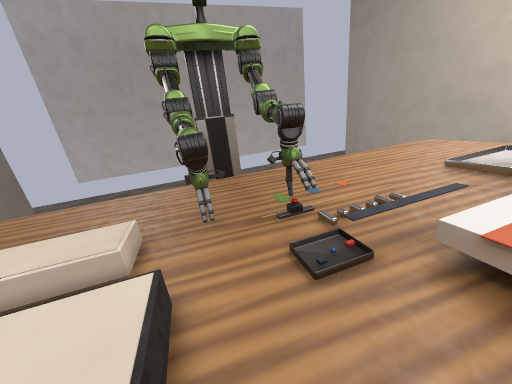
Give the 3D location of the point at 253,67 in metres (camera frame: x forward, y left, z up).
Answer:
(1.041, 0.013, 0.640)

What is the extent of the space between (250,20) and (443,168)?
22.474ft

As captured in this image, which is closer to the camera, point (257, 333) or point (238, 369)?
point (238, 369)

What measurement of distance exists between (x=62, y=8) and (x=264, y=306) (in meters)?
7.453

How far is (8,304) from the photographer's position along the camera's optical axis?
0.444 meters

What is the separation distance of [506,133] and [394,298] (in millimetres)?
3687

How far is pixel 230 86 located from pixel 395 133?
15.101 ft

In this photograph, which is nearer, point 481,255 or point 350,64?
point 481,255

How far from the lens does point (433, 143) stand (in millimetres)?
1584

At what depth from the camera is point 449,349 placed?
0.936ft

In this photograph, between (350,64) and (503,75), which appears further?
(350,64)

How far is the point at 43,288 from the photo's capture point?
1.499ft

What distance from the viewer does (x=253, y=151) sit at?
6931mm

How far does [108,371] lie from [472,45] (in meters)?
4.369

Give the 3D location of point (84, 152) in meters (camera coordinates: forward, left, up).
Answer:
(5.449, 4.619, 1.064)

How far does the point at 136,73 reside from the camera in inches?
209.19

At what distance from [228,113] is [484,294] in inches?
51.57

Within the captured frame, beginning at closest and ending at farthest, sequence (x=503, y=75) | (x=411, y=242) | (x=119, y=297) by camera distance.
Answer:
(x=119, y=297) < (x=411, y=242) < (x=503, y=75)

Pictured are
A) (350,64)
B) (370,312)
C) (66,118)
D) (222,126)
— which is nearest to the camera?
(370,312)

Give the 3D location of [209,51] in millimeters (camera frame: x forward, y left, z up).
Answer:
(1176, 270, 816)

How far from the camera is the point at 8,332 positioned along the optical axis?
28.4cm

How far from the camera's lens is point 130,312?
29.2cm

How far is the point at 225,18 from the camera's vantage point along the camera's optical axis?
5.582 m
